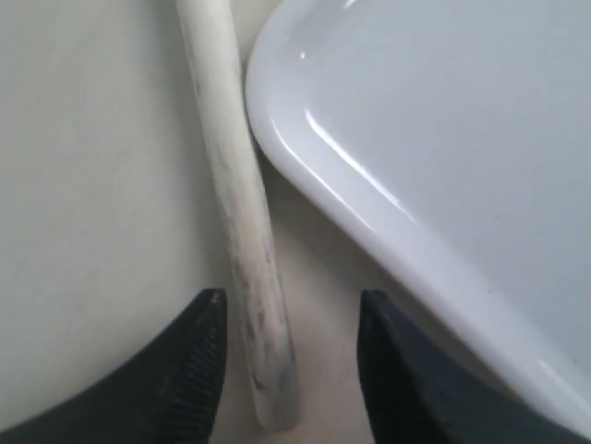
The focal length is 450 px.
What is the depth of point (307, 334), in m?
0.144
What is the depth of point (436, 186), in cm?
14.1
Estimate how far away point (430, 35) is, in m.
0.136
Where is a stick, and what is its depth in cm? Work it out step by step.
Pixel: (242, 213)
Endpoints: (223, 216), (268, 208)
Apparent size = sqrt((268 - 223)^2 + (216 - 208)^2) = 46 px
Actual size: about 1.3 cm
Distance = focal length * actual size / apparent size = 450 * 1.3 / 46 = 12.7 cm
